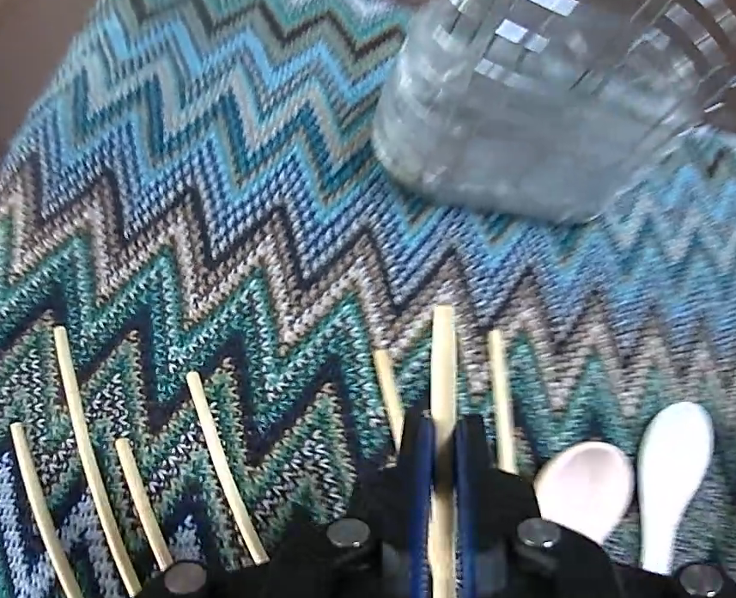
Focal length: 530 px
what is distance of the spot at (3, 359) to the camera
[a] 9.0 centimeters [b] 35.8 centimeters [c] 17.9 centimeters
c
what is distance of the spot at (37, 589) to the camera
[a] 27.1 centimeters [b] 15.1 centimeters
b
what is distance of the spot at (668, 414) to the camera
[a] 36.9 centimeters [b] 22.4 centimeters
b
what is distance of the zigzag cloth at pixel (210, 228) to the camera
[a] 32.8 centimeters [b] 47.5 centimeters [c] 22.6 centimeters [d] 68.9 centimeters
c
what is distance of the spot at (316, 289) to the camera
[a] 22.8 centimeters [b] 12.3 centimeters
a
what is distance of the spot at (541, 411) to the camera
[a] 2.9 centimeters [b] 5.7 centimeters [c] 22.8 centimeters [d] 11.4 centimeters
c
The spot at (623, 249) closer than 20 centimeters to the lens?
[a] No [b] Yes
a
Estimate depth: the spot at (690, 553).
[a] 10.8 centimeters [b] 21.1 centimeters
b
